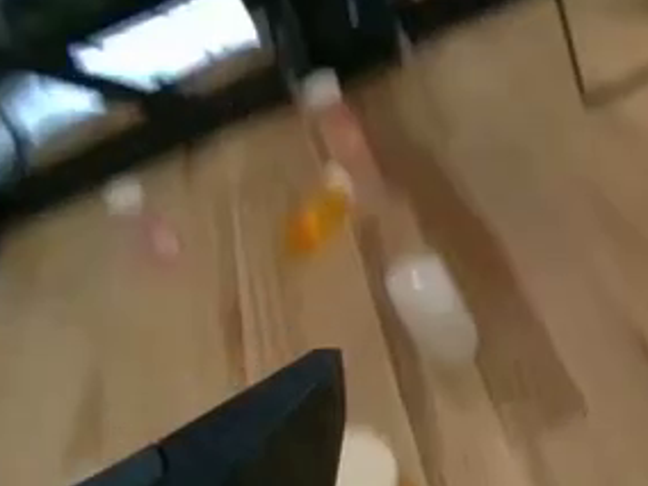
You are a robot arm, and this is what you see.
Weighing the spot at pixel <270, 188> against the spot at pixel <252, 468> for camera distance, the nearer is the spot at pixel <252, 468>.
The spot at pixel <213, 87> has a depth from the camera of 74 cm.
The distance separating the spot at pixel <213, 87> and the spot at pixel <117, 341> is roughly 29 cm.
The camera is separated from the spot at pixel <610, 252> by 41 cm.
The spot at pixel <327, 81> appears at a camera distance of 58 cm.
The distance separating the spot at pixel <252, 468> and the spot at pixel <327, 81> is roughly 53 cm.
